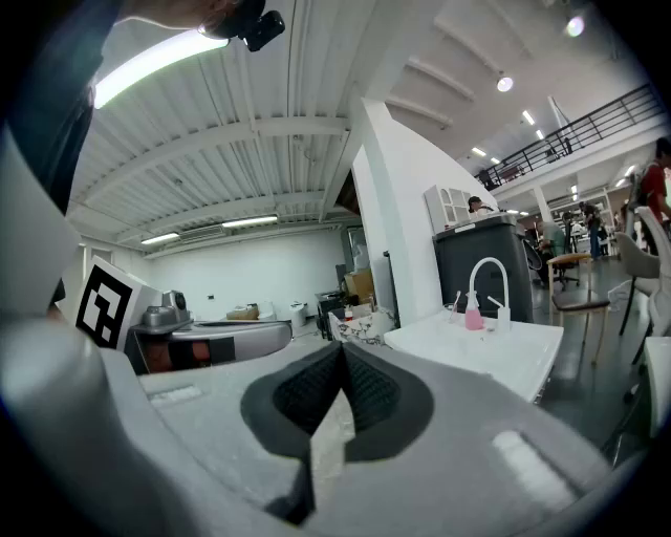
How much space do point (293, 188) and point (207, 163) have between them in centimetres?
153.5

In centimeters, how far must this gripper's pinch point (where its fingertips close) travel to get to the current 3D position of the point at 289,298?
424.5

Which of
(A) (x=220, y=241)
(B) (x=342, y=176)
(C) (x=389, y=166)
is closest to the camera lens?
(C) (x=389, y=166)

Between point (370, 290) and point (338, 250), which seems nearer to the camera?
point (370, 290)

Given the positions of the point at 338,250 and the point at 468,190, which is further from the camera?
the point at 338,250

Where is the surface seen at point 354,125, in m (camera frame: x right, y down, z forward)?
(0.184, -1.491, 1.357)

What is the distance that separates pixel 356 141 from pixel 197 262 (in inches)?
182.08

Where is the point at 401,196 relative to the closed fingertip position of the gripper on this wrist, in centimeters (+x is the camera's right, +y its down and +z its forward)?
(43.4, -51.9, 87.3)

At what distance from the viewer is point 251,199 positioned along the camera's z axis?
2779mm

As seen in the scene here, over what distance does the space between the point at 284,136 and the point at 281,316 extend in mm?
3890

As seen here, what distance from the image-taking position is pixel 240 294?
374.1 cm

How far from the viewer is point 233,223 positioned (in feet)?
10.301

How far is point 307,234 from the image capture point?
170.60 inches

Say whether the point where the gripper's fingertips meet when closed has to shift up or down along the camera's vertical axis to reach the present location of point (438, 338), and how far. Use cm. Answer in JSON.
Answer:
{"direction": "down", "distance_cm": 30.6}

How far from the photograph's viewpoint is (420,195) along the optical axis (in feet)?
3.386

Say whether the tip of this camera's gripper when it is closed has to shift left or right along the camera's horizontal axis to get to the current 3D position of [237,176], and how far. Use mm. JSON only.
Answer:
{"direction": "left", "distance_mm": 1581}

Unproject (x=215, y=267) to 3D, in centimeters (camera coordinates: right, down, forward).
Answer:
(-322.4, 6.0, 359.4)

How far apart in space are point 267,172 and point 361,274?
213.7 cm

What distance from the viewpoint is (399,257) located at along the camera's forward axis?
102.7cm

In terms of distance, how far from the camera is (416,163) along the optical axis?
2.228 meters

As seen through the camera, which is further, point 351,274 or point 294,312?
point 294,312

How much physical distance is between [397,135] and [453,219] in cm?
160.3

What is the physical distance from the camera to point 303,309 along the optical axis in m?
4.098

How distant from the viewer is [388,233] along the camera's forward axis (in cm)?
111.2

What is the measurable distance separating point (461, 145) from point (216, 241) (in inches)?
332.57

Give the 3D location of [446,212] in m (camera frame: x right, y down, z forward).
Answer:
(1.570, -0.772, 1.976)

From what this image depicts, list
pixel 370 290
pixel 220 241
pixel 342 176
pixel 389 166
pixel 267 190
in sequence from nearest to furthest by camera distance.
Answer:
pixel 389 166 → pixel 370 290 → pixel 342 176 → pixel 267 190 → pixel 220 241
